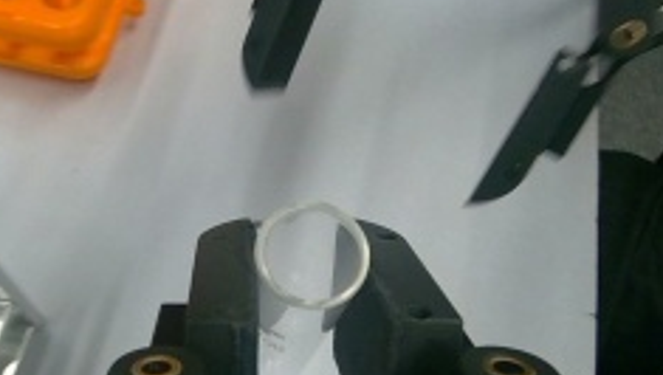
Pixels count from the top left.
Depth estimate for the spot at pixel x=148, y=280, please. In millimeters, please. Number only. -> 265
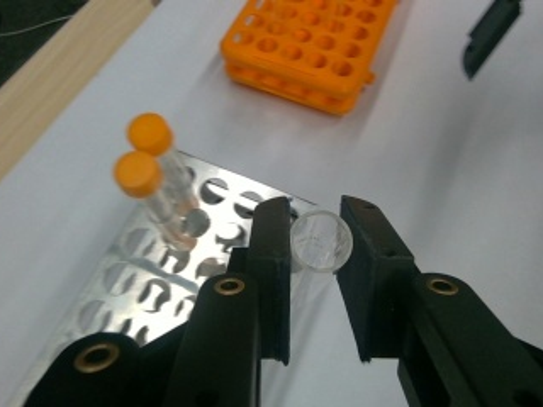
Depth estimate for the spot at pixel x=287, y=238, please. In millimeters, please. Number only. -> 86
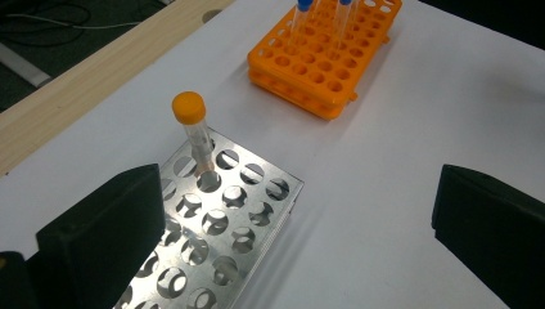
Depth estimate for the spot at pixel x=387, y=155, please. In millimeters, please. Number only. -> 329
